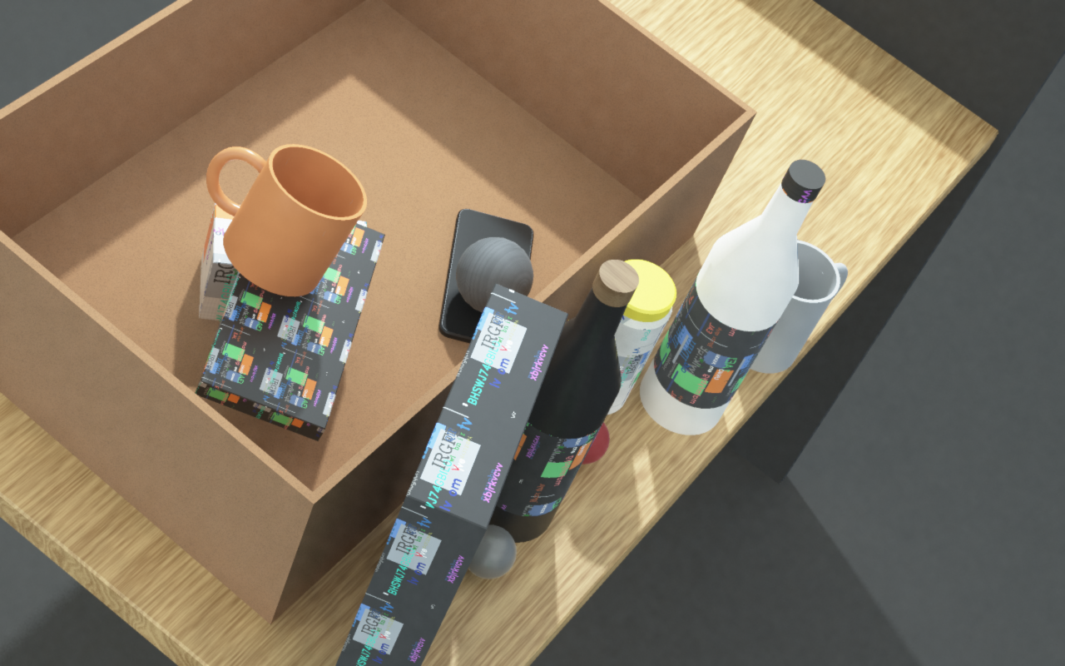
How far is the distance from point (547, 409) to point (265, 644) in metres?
0.278

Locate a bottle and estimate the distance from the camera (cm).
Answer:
(730, 310), 170.5 cm

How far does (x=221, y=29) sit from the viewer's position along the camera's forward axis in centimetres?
182.8

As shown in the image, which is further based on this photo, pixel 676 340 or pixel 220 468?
pixel 676 340

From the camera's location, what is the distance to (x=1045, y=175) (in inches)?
125.89

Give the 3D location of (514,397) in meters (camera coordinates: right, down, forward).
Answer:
(-0.012, 0.043, 1.398)

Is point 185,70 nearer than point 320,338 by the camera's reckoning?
No

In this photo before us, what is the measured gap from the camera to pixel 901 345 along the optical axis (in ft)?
9.510

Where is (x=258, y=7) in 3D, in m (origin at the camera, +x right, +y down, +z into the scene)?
(-0.241, -0.286, 1.859)

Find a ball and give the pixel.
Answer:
[492,269]

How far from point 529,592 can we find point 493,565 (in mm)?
49

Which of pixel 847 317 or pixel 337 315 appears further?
pixel 847 317

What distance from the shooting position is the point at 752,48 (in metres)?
2.166

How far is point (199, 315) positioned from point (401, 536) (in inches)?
18.40

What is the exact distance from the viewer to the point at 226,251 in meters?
1.644

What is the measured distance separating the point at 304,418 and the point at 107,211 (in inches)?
12.23

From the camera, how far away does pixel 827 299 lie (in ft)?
6.008

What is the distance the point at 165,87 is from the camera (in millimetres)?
1813

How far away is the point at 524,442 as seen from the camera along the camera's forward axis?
63.66 inches
